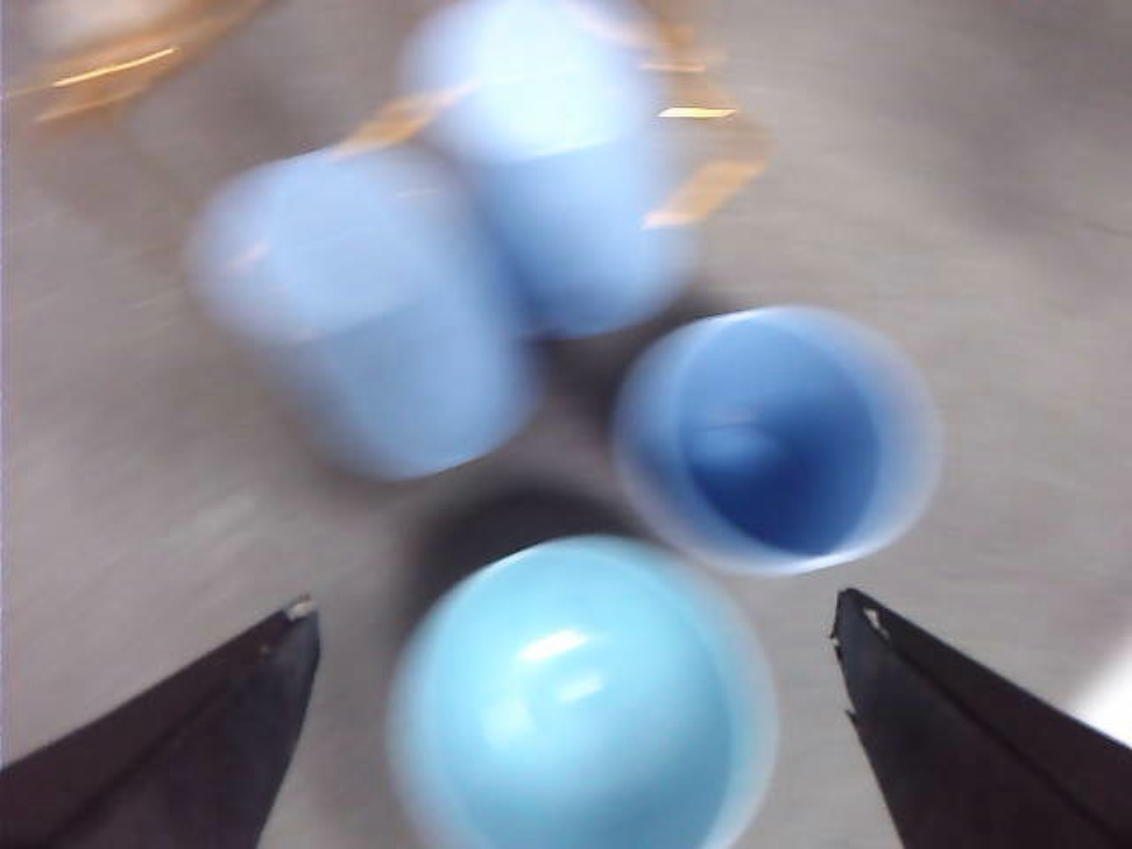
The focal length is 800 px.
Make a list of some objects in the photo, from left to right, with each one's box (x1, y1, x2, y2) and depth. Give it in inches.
- light blue cup: [189, 150, 536, 478], 8.6 in
- light blue cup: [387, 536, 778, 849], 12.9 in
- light blue cup: [403, 0, 693, 336], 9.2 in

